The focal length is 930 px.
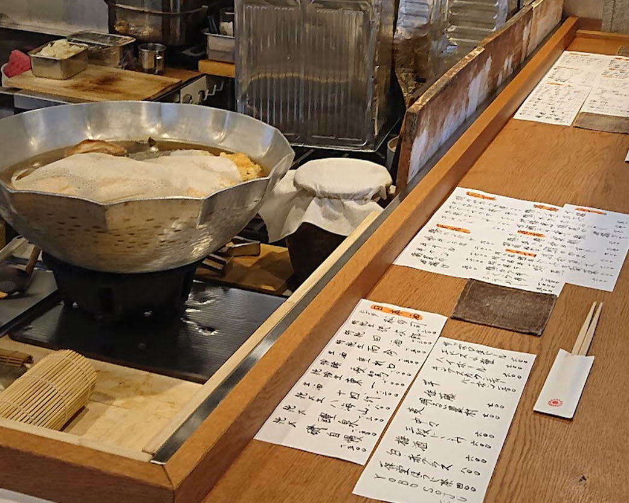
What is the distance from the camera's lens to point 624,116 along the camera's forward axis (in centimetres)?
293

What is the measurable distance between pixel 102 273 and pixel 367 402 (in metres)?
0.62

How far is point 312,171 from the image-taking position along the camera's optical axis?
2.17 meters

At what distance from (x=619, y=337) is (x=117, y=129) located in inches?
44.3

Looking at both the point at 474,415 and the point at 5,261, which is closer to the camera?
the point at 474,415

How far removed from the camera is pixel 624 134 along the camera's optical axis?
2764mm

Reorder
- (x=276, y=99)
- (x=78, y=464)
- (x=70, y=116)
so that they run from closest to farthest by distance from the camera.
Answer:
(x=78, y=464)
(x=70, y=116)
(x=276, y=99)

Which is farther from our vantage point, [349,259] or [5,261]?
[5,261]

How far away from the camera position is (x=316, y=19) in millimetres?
2885

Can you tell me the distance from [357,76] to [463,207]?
91 cm

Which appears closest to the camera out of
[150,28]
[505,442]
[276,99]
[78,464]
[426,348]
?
[78,464]

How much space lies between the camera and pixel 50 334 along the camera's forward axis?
1.76m

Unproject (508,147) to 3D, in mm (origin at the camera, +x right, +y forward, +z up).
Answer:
(540, 2592, 289)

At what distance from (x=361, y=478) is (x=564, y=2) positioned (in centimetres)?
331

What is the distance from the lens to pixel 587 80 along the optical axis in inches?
131

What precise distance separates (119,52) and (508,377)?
2.90 metres

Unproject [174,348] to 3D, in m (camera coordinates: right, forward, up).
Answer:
(-0.26, 1.73, -0.18)

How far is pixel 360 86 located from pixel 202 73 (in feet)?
4.11

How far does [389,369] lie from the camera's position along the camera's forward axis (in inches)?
56.7

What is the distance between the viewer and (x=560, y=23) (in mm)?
3951

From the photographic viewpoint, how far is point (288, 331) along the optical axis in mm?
1411

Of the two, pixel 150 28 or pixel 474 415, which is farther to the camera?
pixel 150 28

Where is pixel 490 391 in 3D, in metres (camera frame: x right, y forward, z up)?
(0.27, 1.40, -0.21)
